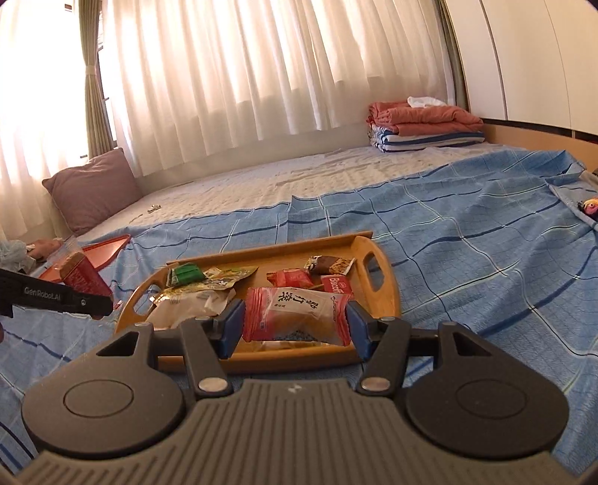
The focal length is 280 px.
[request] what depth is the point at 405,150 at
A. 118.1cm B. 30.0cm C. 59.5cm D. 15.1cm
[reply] A
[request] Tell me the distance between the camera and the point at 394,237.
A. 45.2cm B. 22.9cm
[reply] A
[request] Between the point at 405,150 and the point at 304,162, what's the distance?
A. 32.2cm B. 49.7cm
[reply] B
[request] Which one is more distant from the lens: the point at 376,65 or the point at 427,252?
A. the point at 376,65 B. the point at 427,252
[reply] A
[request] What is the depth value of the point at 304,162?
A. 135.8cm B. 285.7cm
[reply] A
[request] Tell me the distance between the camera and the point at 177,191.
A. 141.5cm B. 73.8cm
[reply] A
